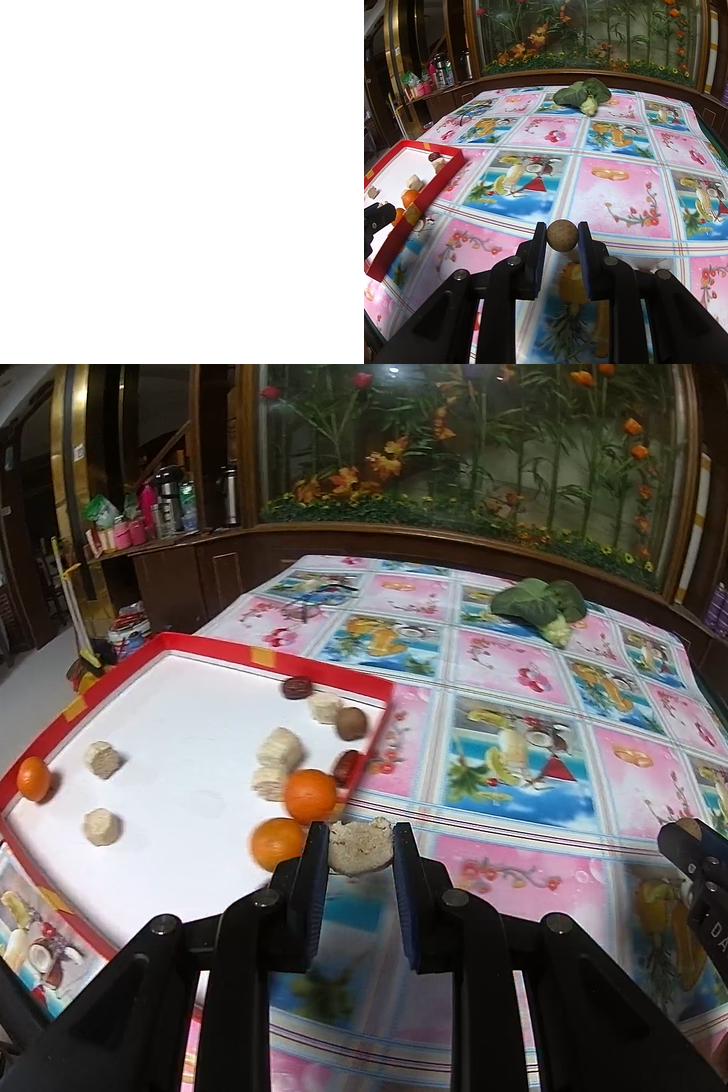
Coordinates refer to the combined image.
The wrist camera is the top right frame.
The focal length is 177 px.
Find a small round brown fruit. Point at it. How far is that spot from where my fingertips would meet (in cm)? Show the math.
Where the fingertips would meet: pixel (561, 232), depth ≈ 12.9 cm
Small round brown fruit: pixel (563, 235), depth ≈ 10.3 cm
Forward = object depth − fingertip depth = 10.3 − 12.9 = -2.6 cm
Right of the fingertips ≈ 0.0 cm
Down from the fingertips ≈ -0.5 cm
Straight-line distance = √(forward² + right² + down²) = √((-2.6)² + 0.0² + (-0.5)²) = 2.6 cm
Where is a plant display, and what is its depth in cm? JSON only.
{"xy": [586, 37], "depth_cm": 93.0}
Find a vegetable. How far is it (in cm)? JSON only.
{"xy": [586, 94], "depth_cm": 37.4}
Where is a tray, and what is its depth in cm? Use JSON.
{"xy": [445, 169], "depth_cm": 23.5}
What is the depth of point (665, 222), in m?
0.182
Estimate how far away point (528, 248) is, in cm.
8.4
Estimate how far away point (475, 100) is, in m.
0.550
